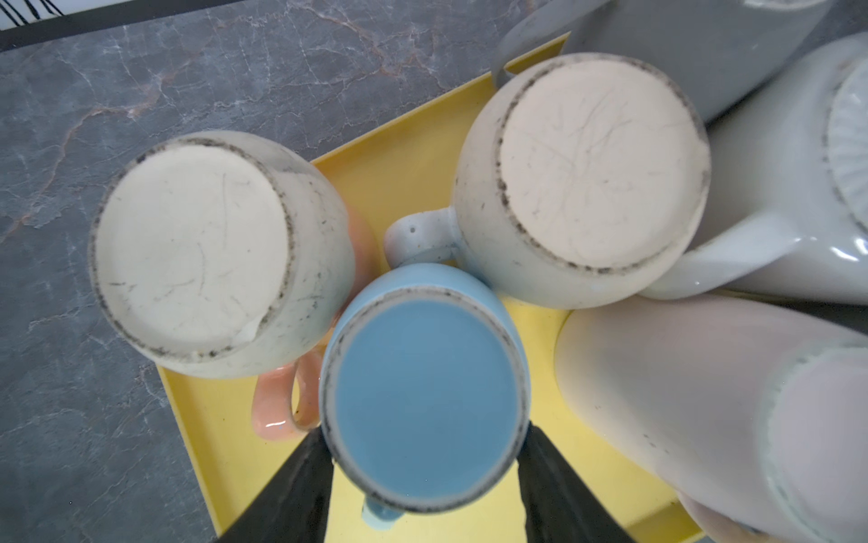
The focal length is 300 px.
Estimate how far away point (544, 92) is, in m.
0.095
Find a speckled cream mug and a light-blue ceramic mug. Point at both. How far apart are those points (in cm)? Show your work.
Speckled cream mug: pixel (596, 164), depth ≈ 9.3 cm
Light-blue ceramic mug: pixel (423, 389), depth ≈ 8.1 cm
Difference in the image plane ≈ 8.0 cm
Depth difference = 9.3 - 8.1 = 1.2 cm
Straight-line distance = √(difference in the image plane² + depth difference²) = √(8.0² + 1.2²) = 8.1 cm
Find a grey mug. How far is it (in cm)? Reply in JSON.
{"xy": [681, 46], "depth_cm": 10.5}
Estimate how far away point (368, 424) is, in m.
0.080
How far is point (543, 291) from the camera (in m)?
0.102
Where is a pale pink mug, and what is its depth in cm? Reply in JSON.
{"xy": [681, 389], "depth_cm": 10.1}
